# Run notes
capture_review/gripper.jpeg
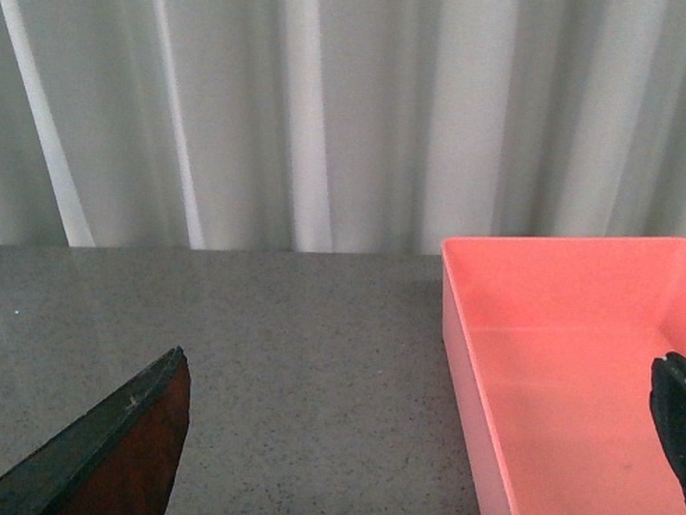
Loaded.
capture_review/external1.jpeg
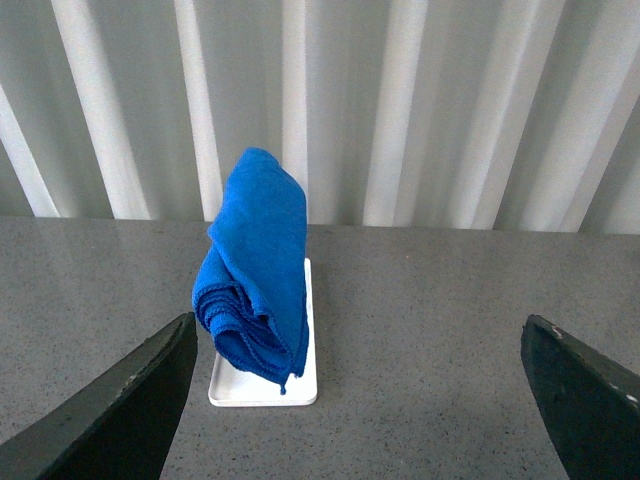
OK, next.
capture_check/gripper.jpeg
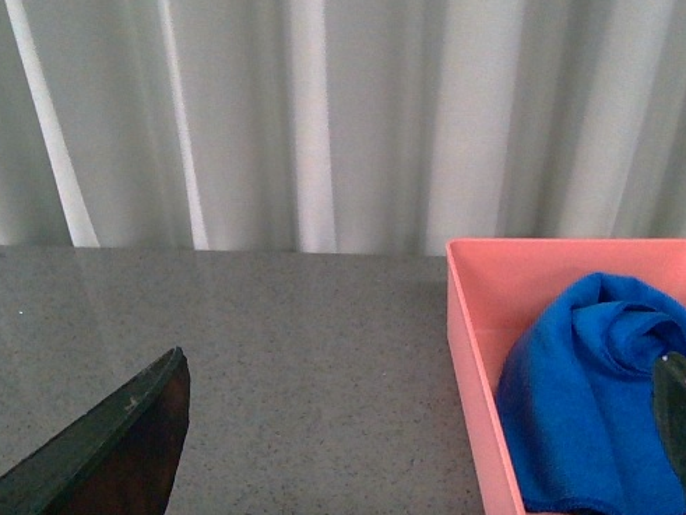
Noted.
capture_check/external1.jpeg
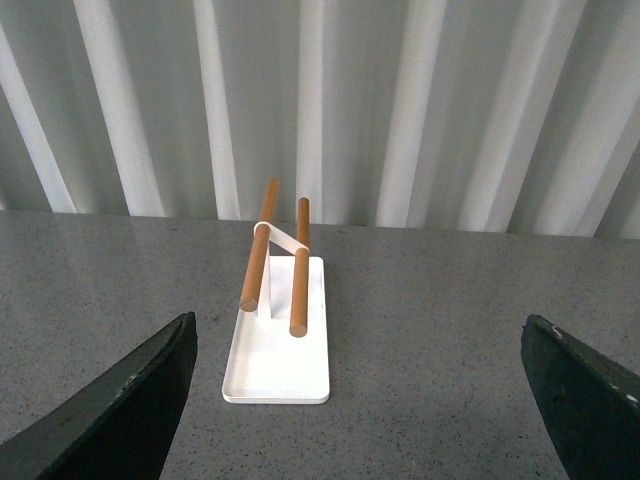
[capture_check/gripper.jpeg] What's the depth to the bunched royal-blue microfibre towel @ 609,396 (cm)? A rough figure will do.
About 41 cm.

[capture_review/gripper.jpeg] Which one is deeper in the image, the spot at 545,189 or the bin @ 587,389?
The spot at 545,189.

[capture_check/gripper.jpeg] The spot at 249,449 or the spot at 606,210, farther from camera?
The spot at 606,210.

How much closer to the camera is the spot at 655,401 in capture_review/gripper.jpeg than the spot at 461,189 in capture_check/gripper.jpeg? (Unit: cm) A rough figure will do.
57 cm.

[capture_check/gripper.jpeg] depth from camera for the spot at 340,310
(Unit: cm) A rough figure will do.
About 61 cm.

